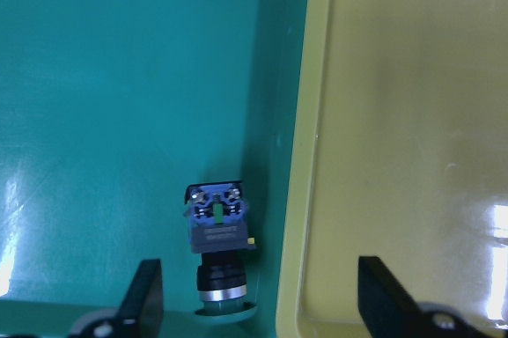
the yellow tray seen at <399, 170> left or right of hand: right
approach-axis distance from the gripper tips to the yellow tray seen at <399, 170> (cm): 14.1
